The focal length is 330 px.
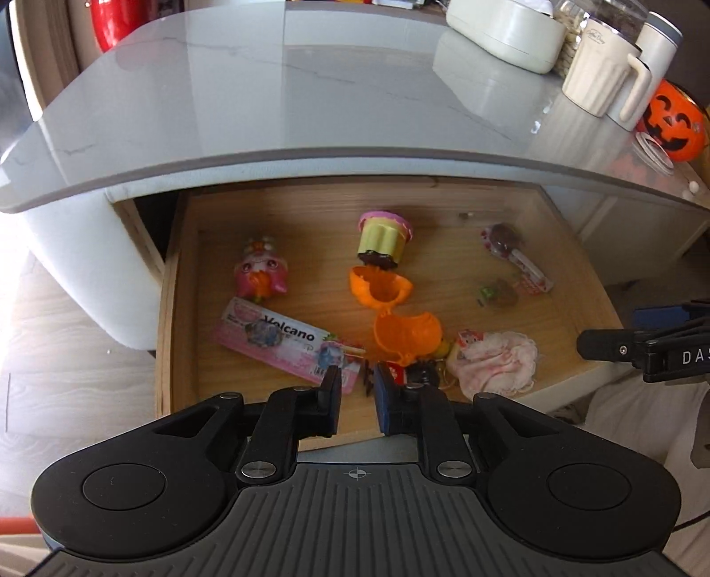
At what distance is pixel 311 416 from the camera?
92mm

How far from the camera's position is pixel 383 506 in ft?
0.16

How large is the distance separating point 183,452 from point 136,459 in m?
0.01

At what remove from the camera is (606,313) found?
11.28 inches

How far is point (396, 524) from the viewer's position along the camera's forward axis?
0.04 m

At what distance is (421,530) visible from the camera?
1.70 inches

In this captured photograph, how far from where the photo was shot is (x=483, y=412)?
8.0 centimetres

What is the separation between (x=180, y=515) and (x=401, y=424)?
70 millimetres

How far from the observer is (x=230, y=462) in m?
0.07

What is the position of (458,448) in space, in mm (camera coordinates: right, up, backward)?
(22, -35, -67)

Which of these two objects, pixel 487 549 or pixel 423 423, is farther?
pixel 423 423

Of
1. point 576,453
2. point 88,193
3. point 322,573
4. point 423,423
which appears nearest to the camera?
point 322,573

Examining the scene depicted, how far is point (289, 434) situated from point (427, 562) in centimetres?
4.6

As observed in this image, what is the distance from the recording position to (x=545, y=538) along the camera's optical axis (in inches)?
1.43

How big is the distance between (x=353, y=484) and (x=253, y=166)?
0.16 meters

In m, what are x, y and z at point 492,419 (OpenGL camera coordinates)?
(0.035, -0.033, -0.076)

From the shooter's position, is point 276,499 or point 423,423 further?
point 423,423
